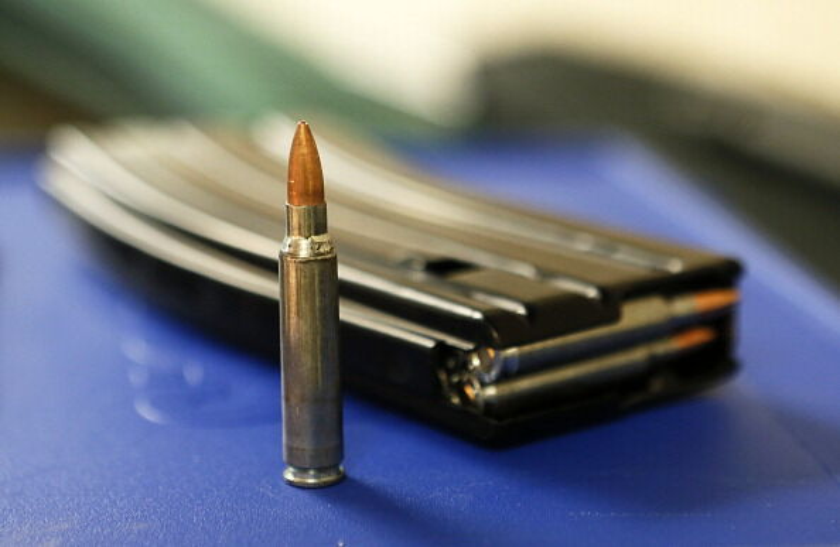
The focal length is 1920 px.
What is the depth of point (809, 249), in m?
0.450
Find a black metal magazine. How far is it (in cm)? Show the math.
Position in the image: (400, 276)
Edge pixels: (44, 174), (734, 366)
Size in pixels = sqrt((734 - 44)^2 + (366 - 174)^2) = 716 px
Physical size: about 13.3 cm
Depth = focal length * physical size / size in pixels = 1920 * 13.3 / 716 = 35.7 cm
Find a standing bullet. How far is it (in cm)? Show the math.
Position in the image: (308, 325)
Edge pixels: (303, 122), (314, 486)
Size in pixels = sqrt((314 - 303)^2 + (486 - 122)^2) = 364 px
Physical size: about 5.8 cm
Depth = focal length * physical size / size in pixels = 1920 * 5.8 / 364 = 30.6 cm
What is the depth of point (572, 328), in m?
0.323
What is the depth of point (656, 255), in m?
0.354
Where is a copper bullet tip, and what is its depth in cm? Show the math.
Position in the image: (304, 170)
Edge pixels: (303, 122), (306, 204)
Size in pixels = sqrt((306 - 303)^2 + (204 - 122)^2) = 82 px
Physical size: about 1.3 cm
Depth = focal length * physical size / size in pixels = 1920 * 1.3 / 82 = 30.4 cm
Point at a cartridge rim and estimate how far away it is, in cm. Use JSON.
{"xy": [313, 477], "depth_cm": 31.0}
